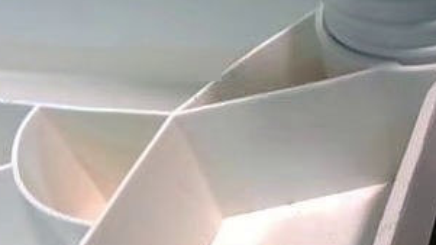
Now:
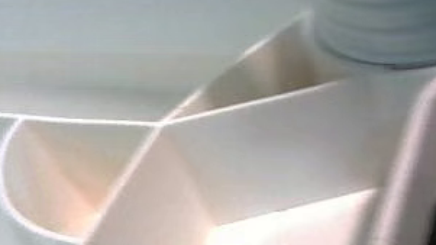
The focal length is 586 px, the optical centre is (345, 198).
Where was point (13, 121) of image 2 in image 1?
[29, 108]
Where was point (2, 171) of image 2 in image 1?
[16, 157]
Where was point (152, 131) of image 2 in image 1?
[164, 120]
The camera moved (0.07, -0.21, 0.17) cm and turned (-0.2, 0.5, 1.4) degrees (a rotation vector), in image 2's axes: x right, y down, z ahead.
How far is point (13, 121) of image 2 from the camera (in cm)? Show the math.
Same point in image 1: (29, 108)
Lens distortion: too large to triangulate
Depth ≈ 14.7 cm
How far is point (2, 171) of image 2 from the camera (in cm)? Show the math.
Same point in image 1: (16, 157)
Lens distortion: too large to triangulate
Depth ≈ 13.0 cm
